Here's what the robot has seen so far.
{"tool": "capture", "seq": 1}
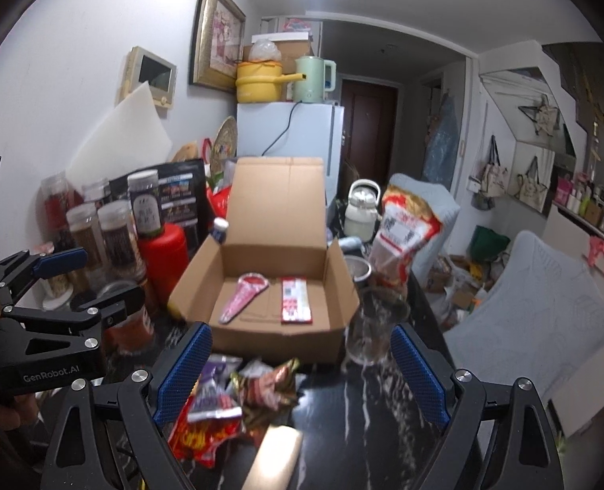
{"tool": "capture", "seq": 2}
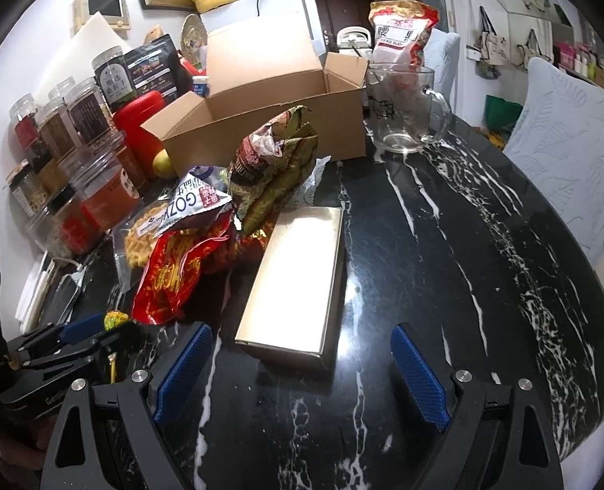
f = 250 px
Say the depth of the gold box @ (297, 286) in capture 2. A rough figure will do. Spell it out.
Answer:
thirteen centimetres
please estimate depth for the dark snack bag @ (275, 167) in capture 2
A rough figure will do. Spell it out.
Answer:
sixteen centimetres
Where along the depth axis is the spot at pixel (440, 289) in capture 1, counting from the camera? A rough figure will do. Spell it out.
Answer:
one hundred sixty-two centimetres
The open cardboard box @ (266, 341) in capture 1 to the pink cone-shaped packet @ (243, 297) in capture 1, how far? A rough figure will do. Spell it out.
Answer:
eighteen centimetres
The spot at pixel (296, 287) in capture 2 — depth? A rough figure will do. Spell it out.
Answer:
thirteen centimetres
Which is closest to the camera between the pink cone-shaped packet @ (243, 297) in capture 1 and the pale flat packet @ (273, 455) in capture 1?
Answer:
the pale flat packet
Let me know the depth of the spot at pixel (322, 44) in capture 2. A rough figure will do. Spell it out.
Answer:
sixty-six centimetres
